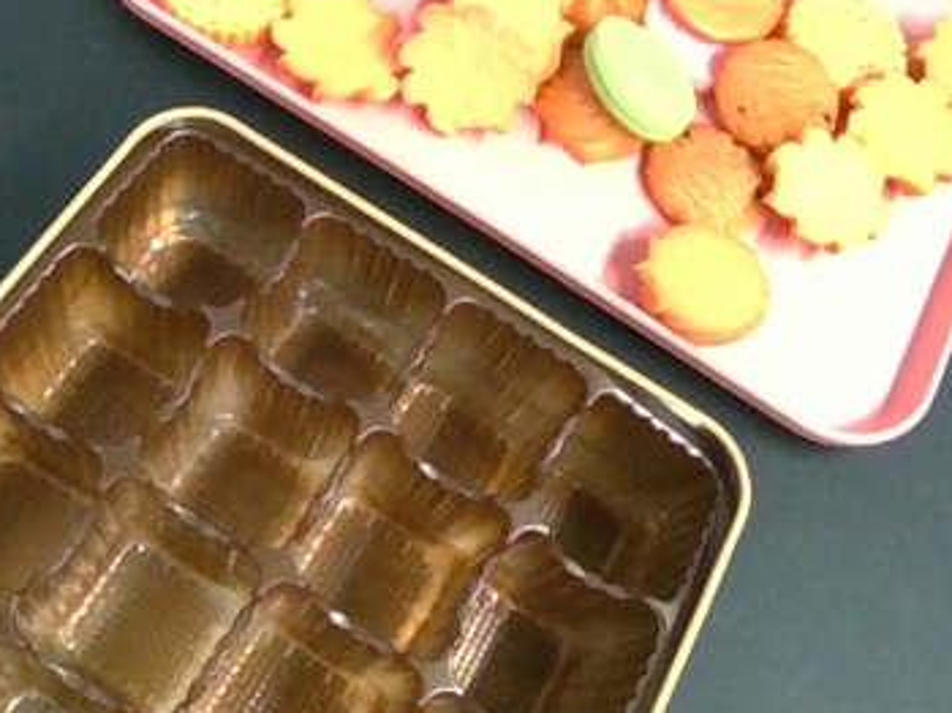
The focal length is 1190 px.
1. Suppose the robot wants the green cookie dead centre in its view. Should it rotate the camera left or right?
right
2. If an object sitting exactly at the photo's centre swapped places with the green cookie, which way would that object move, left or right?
right
